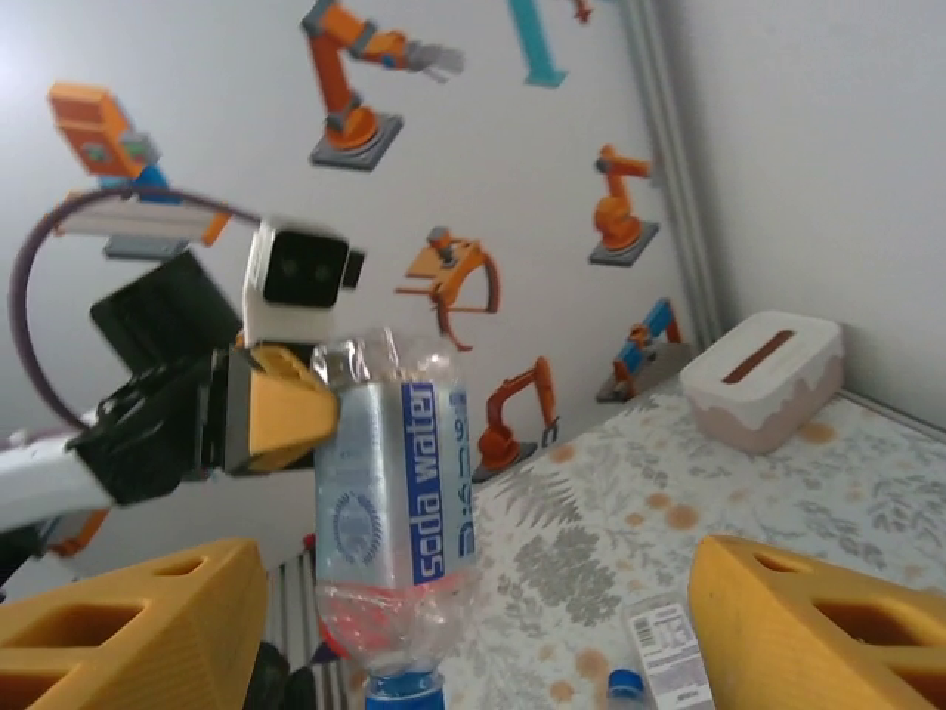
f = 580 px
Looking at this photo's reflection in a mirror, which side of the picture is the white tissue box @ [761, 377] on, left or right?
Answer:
Left
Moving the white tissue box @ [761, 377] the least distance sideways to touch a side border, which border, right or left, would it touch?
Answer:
Right
